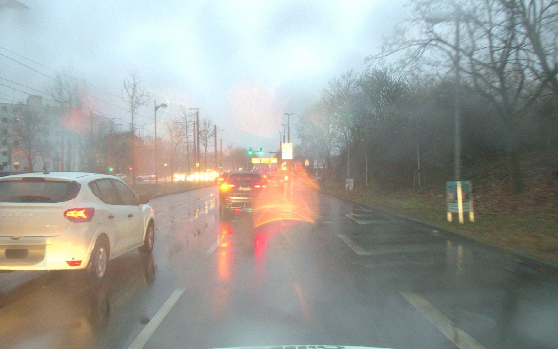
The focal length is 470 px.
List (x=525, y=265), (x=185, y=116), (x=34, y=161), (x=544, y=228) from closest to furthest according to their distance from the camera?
(x=34, y=161) → (x=525, y=265) → (x=544, y=228) → (x=185, y=116)

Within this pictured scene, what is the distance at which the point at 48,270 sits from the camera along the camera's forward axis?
532 centimetres

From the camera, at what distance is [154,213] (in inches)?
328

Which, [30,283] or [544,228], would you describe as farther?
[544,228]

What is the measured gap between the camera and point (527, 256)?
8474 mm

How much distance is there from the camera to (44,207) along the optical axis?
17.7ft

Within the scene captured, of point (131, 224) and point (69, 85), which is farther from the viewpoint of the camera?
point (69, 85)

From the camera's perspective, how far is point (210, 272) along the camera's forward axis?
7.21 meters

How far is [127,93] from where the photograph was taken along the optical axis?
93.9 ft

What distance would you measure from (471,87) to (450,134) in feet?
39.6

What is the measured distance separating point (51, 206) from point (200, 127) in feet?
164

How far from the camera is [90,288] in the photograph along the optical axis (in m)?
5.62

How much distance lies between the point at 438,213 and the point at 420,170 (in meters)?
11.7

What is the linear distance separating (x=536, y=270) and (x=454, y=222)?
614 centimetres

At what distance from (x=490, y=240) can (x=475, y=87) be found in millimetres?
8990

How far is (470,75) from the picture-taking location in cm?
1834

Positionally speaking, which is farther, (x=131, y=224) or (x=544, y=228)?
(x=544, y=228)

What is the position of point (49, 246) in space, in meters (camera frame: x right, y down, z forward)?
(-2.66, 0.81, 5.33)

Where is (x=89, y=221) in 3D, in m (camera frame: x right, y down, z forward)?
(-2.44, 0.60, 5.92)

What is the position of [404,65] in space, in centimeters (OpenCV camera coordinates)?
(455, -377, 1756)

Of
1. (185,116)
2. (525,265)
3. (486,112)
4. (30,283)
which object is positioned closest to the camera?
(30,283)

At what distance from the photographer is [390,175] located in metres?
30.9

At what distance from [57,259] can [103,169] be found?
4.15 ft
